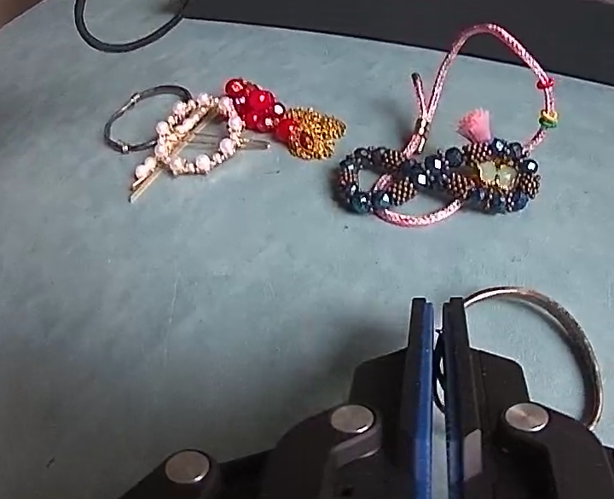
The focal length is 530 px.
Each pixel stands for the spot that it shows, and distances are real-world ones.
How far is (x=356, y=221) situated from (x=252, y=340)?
5.5 centimetres

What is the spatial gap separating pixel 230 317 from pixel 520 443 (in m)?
0.11

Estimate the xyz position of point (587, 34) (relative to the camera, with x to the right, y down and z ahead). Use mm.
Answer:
(119, -94, 191)

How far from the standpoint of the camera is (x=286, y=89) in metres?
0.24

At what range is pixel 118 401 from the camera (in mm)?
150

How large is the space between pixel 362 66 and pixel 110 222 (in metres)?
0.14

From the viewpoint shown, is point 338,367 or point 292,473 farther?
point 338,367

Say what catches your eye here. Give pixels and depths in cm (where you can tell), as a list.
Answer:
- pink cord bracelet (482,74)
- blue beaded bracelet (439,181)
- silver bangle (562,318)
- pearl clip (192,142): 22.9 cm

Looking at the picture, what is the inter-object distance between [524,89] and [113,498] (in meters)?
0.22

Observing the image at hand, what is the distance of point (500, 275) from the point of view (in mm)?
151

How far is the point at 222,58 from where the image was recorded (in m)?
0.28

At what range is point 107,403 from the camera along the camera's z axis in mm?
150

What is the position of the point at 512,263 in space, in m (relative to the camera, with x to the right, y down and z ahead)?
(0.063, 0.005, 0.153)

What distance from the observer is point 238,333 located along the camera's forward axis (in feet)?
0.52

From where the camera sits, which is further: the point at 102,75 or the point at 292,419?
the point at 102,75

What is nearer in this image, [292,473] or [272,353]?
[292,473]

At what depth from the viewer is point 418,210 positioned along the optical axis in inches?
6.93

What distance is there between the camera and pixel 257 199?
19.6cm
